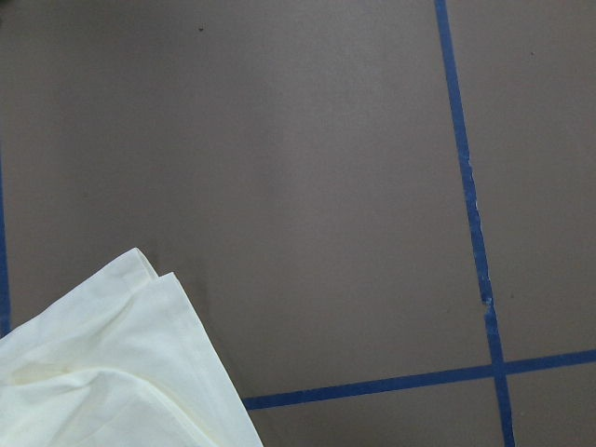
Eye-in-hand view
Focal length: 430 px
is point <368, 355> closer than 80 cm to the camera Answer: Yep.
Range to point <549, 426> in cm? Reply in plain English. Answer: That's 34.6 cm.
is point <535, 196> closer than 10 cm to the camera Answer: Nope.
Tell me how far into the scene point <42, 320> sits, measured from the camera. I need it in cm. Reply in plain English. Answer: It's roughly 34.1 cm from the lens.
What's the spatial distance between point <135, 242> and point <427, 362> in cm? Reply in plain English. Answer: 26.0 cm
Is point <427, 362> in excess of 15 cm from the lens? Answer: Yep.
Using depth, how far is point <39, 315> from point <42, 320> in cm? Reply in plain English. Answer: It's about 0.6 cm.
